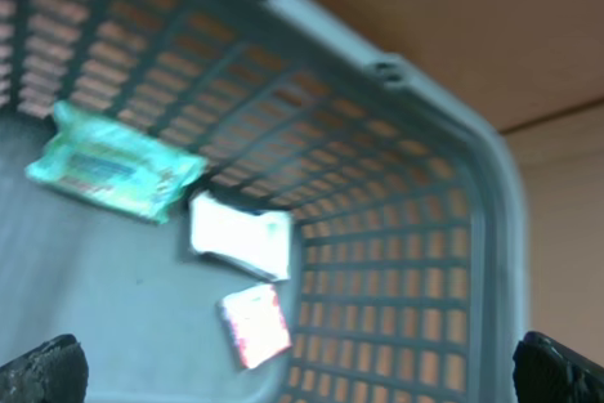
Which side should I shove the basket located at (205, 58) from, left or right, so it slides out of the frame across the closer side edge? right
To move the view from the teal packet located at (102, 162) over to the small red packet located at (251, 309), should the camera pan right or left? right
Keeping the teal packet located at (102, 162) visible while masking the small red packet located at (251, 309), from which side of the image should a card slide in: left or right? right
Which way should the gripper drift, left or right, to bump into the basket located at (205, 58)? left
